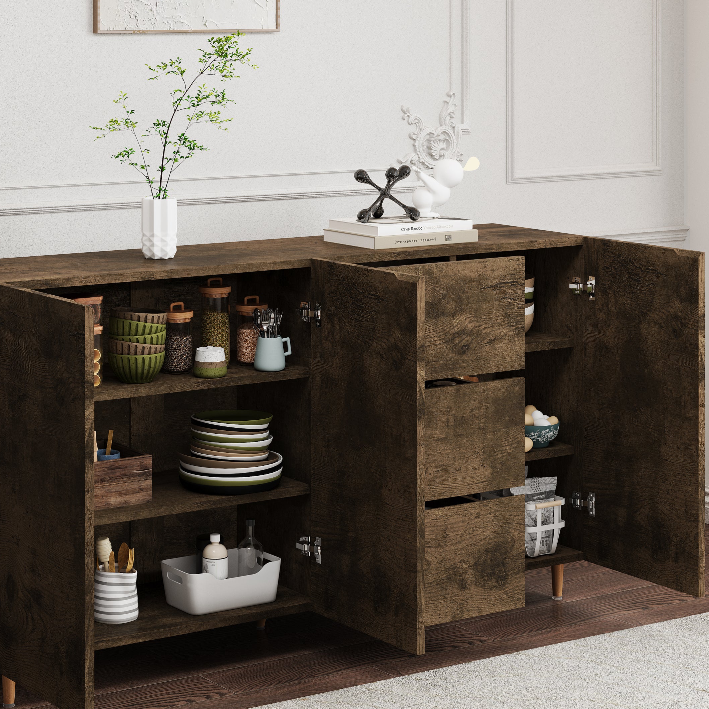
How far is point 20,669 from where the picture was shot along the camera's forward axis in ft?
17.2

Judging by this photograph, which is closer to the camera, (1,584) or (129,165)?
(1,584)

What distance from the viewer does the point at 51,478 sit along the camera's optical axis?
4.91 m

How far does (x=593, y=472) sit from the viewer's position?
259 inches

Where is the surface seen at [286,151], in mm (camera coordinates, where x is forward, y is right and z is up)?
(6638, -173, 518)

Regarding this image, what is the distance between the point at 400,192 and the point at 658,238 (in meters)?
1.25

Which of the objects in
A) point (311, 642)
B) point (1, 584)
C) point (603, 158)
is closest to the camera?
point (1, 584)

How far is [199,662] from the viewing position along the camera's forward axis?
19.7ft

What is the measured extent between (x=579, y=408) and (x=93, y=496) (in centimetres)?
185

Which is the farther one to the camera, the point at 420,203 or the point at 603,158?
the point at 603,158

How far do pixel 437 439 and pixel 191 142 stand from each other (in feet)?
3.01

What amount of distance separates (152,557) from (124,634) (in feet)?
2.62

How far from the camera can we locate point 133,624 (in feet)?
18.7

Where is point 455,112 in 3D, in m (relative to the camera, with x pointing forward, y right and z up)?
(7.10, 0.28, 0.66)

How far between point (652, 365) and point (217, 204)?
1176 millimetres

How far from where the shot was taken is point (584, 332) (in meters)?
6.49

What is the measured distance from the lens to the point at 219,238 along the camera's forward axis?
6534 mm

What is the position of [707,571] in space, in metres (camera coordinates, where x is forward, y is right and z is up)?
(7.22, 0.98, -0.60)

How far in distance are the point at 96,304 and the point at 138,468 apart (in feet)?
1.26

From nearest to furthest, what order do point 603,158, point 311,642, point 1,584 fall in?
point 1,584 < point 311,642 < point 603,158

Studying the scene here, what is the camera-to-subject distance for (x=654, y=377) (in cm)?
615

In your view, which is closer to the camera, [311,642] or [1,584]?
[1,584]

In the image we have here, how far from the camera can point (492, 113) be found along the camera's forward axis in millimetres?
7231
